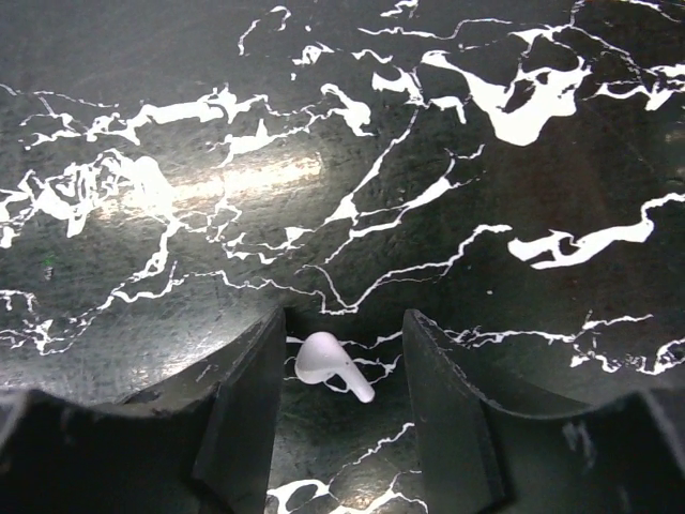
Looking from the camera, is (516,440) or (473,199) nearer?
(516,440)

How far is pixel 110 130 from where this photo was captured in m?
0.151

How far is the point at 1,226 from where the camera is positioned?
0.153 meters

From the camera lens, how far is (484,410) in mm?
63

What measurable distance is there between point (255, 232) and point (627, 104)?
14.1 cm

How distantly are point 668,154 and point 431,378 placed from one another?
0.416 ft

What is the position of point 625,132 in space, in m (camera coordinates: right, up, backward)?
(0.100, 0.046, -0.148)

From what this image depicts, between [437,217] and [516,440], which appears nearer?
[516,440]

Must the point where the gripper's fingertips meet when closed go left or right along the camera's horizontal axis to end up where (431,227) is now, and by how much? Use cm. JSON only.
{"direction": "right", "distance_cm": 3.2}

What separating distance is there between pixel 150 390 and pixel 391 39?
135 millimetres

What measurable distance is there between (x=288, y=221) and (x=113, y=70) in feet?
0.273

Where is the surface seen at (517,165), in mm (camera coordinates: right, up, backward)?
(61, 34, -149)

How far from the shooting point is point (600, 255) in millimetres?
151

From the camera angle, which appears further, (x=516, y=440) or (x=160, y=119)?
(x=160, y=119)

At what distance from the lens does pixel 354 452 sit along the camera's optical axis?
0.510 ft

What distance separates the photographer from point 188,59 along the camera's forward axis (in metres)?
0.149

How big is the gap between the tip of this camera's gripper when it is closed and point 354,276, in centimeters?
1.5

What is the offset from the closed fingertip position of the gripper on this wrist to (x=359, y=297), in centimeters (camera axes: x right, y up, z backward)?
(0.6, 0.6, -0.3)

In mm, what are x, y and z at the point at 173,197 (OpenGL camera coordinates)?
(-63, 23, -152)

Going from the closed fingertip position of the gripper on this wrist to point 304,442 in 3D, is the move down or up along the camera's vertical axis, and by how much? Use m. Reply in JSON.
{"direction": "down", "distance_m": 0.048}

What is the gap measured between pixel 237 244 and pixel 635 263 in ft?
0.475

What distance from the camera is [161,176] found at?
0.151 m

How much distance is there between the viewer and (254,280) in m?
0.153

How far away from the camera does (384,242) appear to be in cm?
15.1

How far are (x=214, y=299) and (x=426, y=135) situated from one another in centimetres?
9.7
